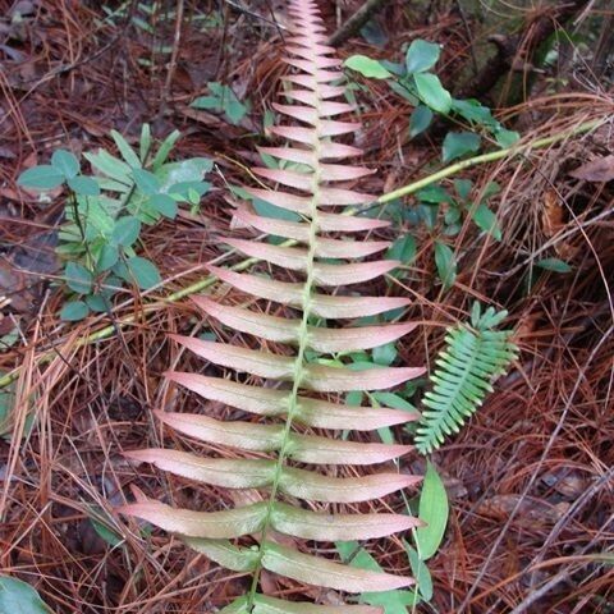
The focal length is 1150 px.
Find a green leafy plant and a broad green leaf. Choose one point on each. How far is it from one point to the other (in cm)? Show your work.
Green leafy plant: at (453, 146), depth: about 105.6 cm
Broad green leaf: at (431, 514), depth: about 88.5 cm
Difference across the image: about 31.0 cm
Depth difference = 105.6 - 88.5 = 17.1 cm
Total distance = sqrt(difference across the image^2 + depth difference^2) = sqrt(31.0^2 + 17.1^2) = 35.4 cm
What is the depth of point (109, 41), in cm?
126.6
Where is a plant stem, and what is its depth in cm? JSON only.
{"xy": [485, 159], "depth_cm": 105.1}
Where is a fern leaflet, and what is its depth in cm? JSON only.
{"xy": [464, 375], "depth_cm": 95.3}
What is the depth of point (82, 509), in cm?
86.0
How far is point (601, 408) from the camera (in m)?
0.999
